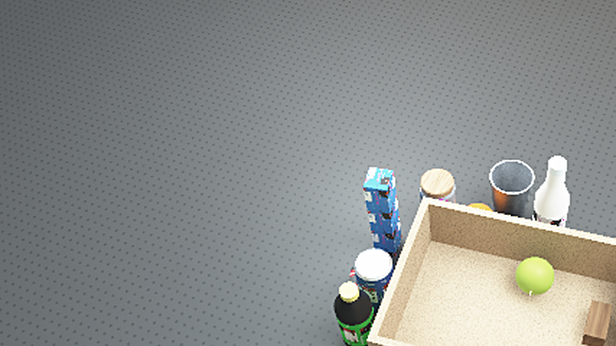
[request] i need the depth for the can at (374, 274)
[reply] Around 1.21 meters.
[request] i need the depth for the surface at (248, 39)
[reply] Around 1.85 meters.
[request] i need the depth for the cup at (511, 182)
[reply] Around 1.37 meters.
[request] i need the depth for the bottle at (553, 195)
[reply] Around 1.20 meters.
